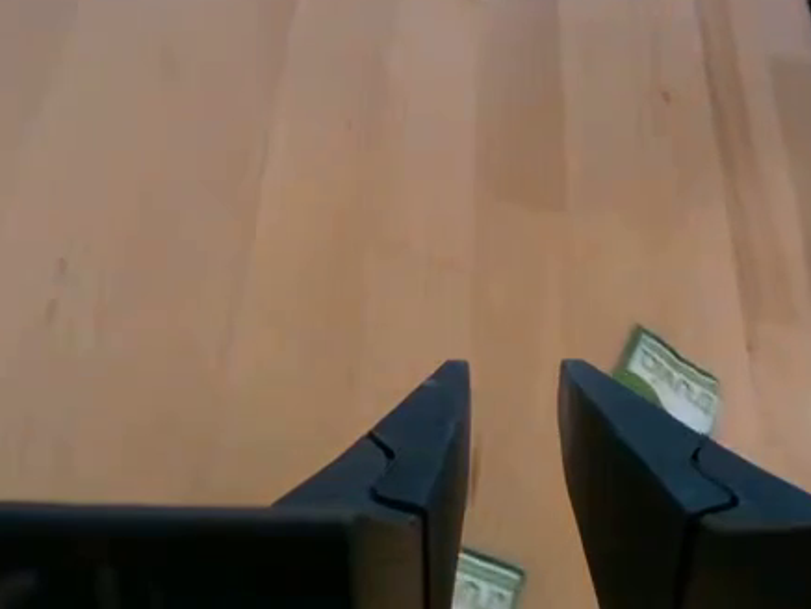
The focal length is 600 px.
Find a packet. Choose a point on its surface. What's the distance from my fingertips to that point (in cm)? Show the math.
Where the fingertips would meet: pixel (495, 387), depth ≈ 11.0 cm
Packet: pixel (669, 383), depth ≈ 27.3 cm
Ahead = object depth − fingertip depth = 27.3 − 11.0 = 16.3 cm
Right of the fingertips ≈ 9.5 cm
Down from the fingertips ≈ 2.7 cm
Distance = √(ahead² + right² + down²) = √(16.3² + 9.5² + 2.7²) = 19.1 cm
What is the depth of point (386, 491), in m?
0.063
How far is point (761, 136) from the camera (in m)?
0.353
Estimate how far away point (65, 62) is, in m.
0.254
